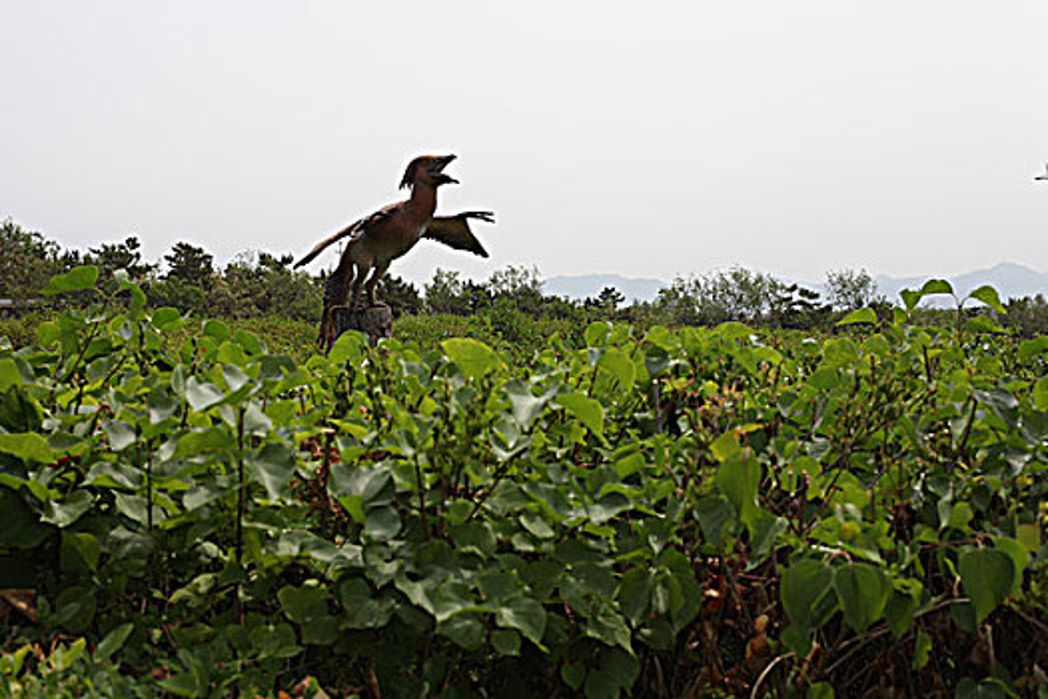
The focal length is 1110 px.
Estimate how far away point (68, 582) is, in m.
1.365
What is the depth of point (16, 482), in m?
1.329
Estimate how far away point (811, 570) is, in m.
1.309
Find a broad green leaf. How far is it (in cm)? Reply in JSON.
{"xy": [987, 578], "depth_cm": 130.9}
